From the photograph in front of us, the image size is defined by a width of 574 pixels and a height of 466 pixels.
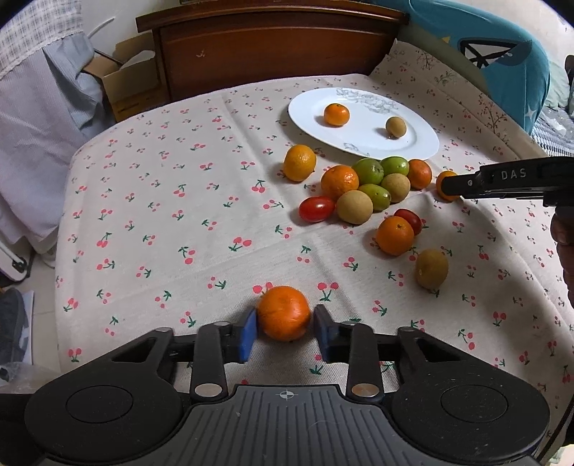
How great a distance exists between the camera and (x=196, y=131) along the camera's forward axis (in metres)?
0.303

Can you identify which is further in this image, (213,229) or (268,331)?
(213,229)

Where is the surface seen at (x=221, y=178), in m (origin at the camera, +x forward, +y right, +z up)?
(0.249, -0.065, 0.068)

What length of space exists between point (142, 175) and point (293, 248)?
0.618ft

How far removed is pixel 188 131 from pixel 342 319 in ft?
0.952

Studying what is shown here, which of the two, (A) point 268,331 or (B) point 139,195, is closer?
(A) point 268,331

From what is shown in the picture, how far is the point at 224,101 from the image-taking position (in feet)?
1.151

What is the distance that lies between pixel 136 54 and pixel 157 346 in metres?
0.852

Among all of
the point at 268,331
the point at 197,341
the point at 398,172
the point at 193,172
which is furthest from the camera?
the point at 193,172

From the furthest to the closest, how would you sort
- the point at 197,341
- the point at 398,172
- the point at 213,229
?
the point at 398,172
the point at 213,229
the point at 197,341

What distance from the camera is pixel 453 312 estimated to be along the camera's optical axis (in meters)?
0.169

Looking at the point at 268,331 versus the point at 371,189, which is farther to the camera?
the point at 371,189

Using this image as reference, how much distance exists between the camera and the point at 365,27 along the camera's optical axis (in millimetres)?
362

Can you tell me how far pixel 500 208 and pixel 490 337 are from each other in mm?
175

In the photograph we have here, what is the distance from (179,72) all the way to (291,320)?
1.421ft

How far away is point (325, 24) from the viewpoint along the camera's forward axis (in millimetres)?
348

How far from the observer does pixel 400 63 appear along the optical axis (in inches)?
15.33

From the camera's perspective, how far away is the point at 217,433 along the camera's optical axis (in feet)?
0.150

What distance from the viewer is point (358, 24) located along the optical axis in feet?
1.163

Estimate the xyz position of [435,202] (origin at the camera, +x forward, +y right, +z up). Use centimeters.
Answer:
(24.0, 14.9, 4.6)

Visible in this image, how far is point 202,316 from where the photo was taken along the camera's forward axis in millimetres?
168

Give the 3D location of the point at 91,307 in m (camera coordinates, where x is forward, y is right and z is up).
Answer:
(0.163, -0.152, -0.046)

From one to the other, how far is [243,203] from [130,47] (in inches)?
29.47
